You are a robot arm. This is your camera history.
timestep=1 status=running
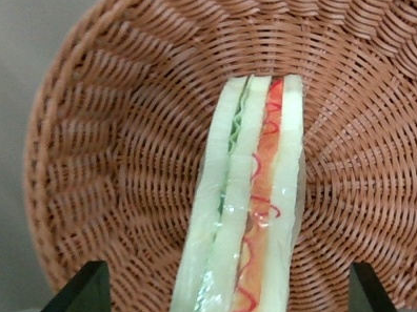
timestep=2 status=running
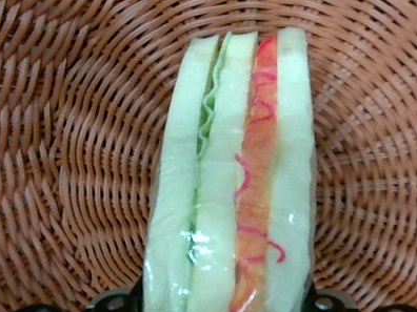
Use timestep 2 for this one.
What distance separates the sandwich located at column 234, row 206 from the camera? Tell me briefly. Roughly 0.123 m.
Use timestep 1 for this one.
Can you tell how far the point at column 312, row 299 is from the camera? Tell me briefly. 0.284 m or so.
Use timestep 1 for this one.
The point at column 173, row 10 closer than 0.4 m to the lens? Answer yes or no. yes
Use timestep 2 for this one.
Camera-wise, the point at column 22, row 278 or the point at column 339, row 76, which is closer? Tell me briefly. It looks like the point at column 339, row 76 is nearer.
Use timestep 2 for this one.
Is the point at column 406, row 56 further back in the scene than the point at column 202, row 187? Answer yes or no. yes
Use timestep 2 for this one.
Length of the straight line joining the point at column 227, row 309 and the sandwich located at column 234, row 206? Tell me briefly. It comes to 0.029 m.
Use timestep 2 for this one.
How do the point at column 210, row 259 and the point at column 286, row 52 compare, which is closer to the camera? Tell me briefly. The point at column 210, row 259 is in front.
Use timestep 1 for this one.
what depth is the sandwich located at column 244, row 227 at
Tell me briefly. Depth: 0.190 m.
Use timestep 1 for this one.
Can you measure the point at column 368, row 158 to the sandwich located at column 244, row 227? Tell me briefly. The distance is about 0.110 m.
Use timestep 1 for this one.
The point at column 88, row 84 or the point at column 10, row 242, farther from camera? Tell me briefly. That's the point at column 10, row 242.
